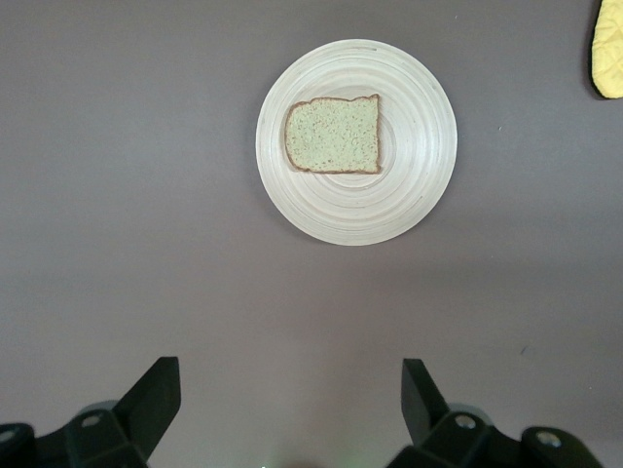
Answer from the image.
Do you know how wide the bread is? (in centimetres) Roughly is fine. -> Approximately 14 cm
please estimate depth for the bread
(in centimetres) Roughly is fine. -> Approximately 57 cm
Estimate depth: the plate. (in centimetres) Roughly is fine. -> Approximately 59 cm
